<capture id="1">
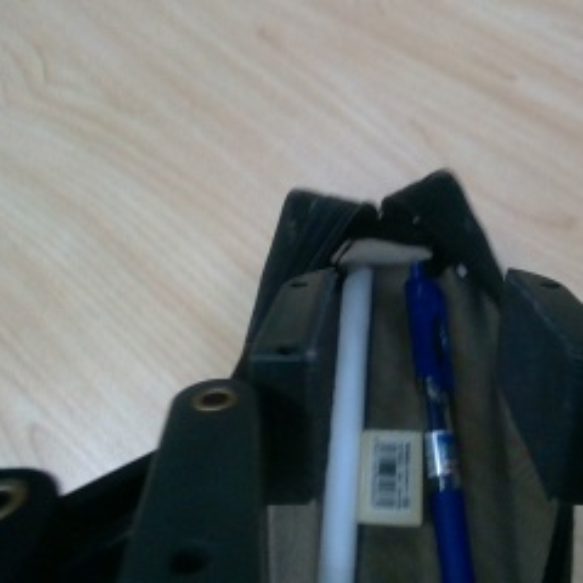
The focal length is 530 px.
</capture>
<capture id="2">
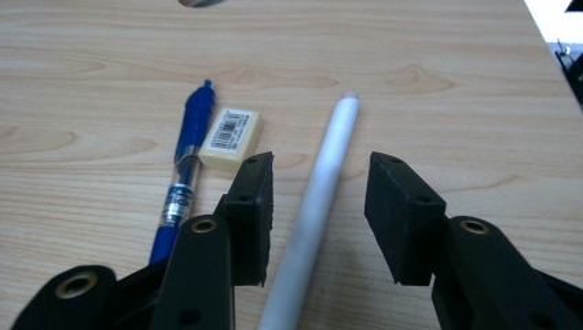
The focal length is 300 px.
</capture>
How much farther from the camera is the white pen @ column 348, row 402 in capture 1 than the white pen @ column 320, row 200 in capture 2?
71 millimeters.

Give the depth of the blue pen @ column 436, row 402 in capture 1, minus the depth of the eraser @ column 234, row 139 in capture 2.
58 millimeters.

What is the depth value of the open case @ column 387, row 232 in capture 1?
198 millimeters.

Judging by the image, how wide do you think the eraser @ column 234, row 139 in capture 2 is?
25 millimeters.

